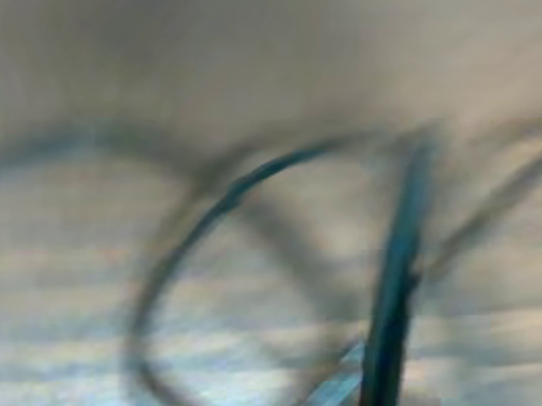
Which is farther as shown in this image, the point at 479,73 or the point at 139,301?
the point at 479,73

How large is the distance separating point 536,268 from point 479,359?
1.56 inches

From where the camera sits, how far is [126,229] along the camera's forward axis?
20.7 centimetres

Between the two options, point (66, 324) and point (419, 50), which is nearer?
point (66, 324)

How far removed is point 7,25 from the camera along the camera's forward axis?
0.205 meters

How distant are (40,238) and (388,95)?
0.118 metres

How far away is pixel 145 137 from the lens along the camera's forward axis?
21.0 centimetres

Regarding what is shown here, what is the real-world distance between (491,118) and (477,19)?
1.41 inches

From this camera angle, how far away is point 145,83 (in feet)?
0.693

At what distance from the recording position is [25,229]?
0.664 ft

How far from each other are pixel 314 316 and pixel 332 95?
73 mm

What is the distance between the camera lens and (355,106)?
0.733 feet

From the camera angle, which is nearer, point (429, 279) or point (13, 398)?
point (13, 398)

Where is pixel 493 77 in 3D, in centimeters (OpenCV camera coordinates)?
(8.0, -4.5, 23.4)

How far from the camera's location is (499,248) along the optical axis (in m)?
0.230

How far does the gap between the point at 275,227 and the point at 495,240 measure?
79 mm

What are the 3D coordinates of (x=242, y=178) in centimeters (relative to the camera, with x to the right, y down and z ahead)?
(-0.8, -0.8, 21.5)

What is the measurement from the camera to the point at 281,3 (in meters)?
0.221

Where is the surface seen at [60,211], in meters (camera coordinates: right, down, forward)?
(-0.060, 0.003, 0.204)

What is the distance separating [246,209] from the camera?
0.214 meters

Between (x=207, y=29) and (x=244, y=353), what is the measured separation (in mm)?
102
